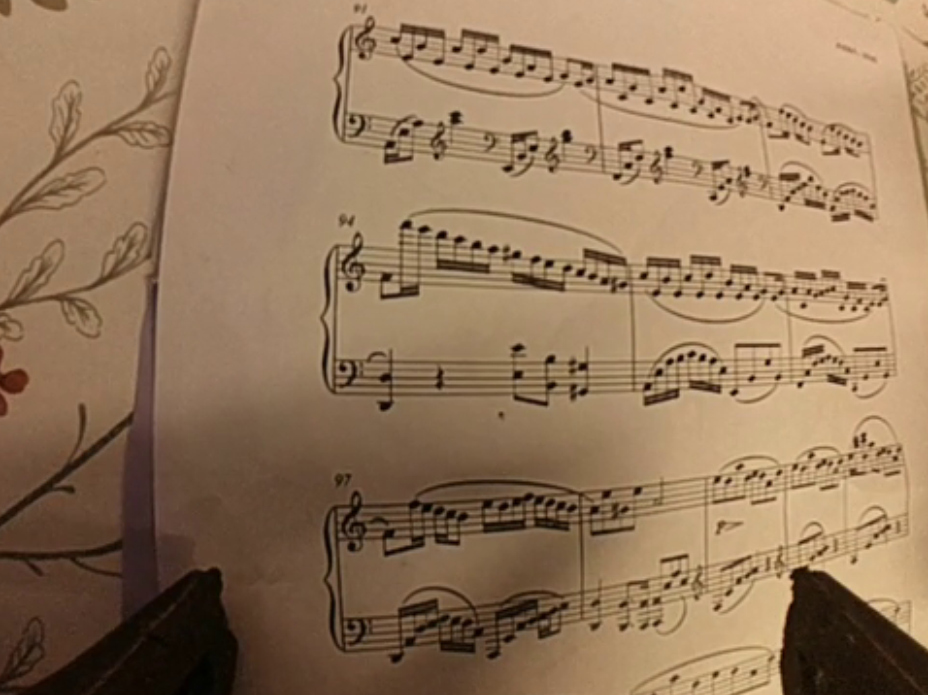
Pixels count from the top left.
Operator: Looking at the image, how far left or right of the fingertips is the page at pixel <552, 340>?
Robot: Estimate: 0.9 cm to the right.
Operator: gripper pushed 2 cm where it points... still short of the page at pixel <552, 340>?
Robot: Yes
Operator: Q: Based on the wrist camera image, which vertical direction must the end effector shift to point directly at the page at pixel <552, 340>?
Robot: Up, toward the page at pixel <552, 340>.
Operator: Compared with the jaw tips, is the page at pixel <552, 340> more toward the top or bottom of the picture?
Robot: The page at pixel <552, 340> is nearer the top of the picture than the jaw tips.
